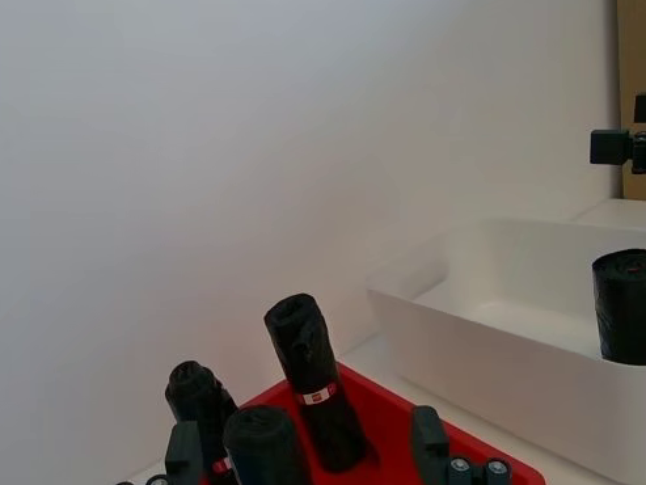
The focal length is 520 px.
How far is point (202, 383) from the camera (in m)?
0.354
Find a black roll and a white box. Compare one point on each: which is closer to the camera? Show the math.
Black roll: at (295, 321), depth ≈ 39.1 cm
White box: at (507, 313), depth ≈ 60.0 cm
Comparison: 39.1 < 60.0
Answer: black roll
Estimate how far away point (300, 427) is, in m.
0.485
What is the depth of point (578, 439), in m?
0.373
